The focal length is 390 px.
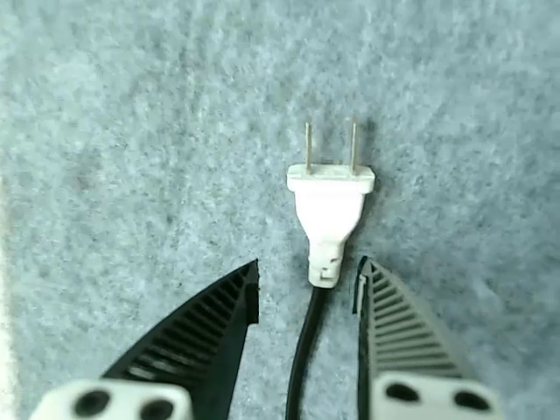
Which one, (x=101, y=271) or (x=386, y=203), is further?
(x=101, y=271)

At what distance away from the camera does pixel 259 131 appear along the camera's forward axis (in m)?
0.126

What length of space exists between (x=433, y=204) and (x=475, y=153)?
0.063ft

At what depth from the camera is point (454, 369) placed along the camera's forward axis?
82 mm

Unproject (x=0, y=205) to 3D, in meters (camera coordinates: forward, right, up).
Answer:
(0.158, -0.111, 0.001)

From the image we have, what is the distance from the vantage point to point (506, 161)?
116 millimetres

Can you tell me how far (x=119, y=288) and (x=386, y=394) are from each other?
0.411 feet

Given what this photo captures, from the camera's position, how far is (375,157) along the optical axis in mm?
122

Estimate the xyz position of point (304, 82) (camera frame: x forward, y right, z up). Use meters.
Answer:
(0.117, 0.007, 0.037)

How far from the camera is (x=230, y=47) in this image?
118 mm

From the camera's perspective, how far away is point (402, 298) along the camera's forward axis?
10.4cm

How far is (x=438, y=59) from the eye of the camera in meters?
0.108

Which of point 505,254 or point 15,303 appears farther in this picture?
point 15,303

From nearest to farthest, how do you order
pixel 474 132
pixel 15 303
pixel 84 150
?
pixel 474 132 < pixel 84 150 < pixel 15 303

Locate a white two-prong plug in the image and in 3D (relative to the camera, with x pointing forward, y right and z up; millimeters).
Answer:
(330, 205), at (122, 16, 1)

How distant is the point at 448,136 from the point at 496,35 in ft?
0.093

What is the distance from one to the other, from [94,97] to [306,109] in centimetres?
7.1

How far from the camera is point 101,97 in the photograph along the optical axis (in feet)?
0.431
